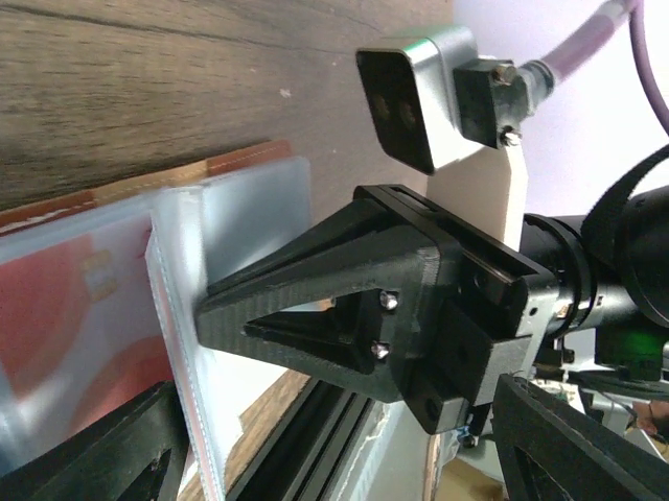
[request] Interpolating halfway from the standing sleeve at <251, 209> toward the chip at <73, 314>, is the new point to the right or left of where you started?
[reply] left
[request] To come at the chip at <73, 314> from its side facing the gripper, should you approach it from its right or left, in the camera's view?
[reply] right
